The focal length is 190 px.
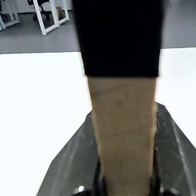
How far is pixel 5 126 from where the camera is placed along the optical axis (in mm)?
273

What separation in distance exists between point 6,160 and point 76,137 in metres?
0.18

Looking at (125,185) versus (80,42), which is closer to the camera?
(80,42)

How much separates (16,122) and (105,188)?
243 mm

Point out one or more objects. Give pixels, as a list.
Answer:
- short black-ended wooden crossbar [116, 3]

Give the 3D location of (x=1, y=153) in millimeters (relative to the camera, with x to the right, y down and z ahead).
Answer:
(-102, 60, 233)

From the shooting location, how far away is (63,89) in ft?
1.09

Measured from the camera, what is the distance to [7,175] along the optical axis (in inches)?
8.13

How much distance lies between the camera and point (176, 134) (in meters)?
0.06

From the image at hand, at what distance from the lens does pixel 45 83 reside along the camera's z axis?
0.36m

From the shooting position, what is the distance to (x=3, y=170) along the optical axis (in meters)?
0.21

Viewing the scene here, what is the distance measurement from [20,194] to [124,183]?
159mm

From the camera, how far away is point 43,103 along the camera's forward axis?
1.007 ft

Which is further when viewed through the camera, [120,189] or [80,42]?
[120,189]

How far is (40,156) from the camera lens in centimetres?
21.9

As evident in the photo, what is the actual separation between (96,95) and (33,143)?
0.696 ft

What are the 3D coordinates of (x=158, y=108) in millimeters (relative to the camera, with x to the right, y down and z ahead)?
(26, 5, 80)
